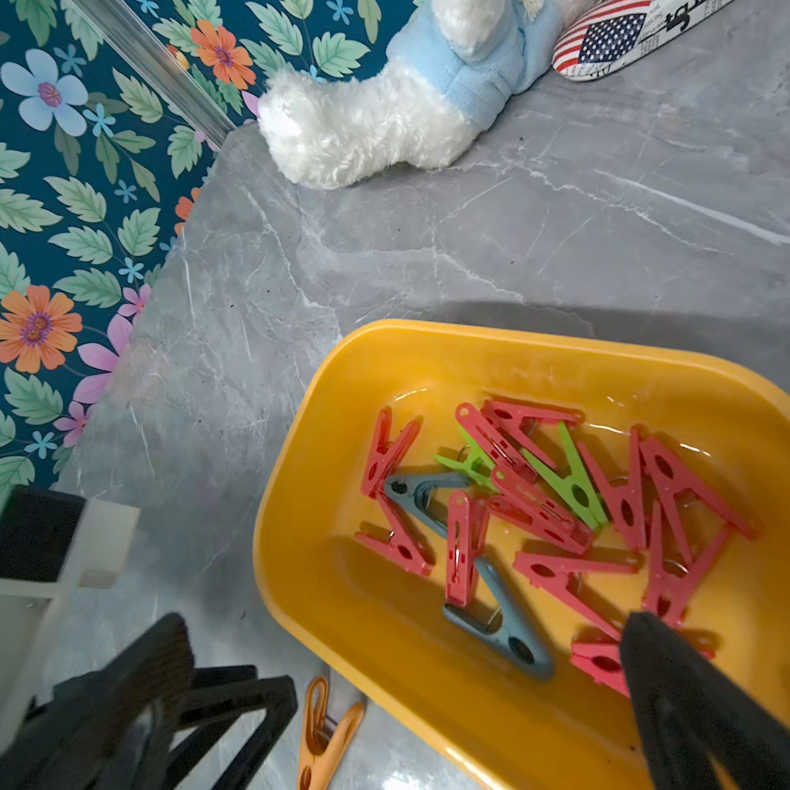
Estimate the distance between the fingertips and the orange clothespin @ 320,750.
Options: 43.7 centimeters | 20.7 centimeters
20.7 centimeters
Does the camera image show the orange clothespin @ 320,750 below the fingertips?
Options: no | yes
yes
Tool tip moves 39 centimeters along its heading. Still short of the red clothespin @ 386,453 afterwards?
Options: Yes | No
No
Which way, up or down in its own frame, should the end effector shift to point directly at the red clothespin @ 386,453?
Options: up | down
down
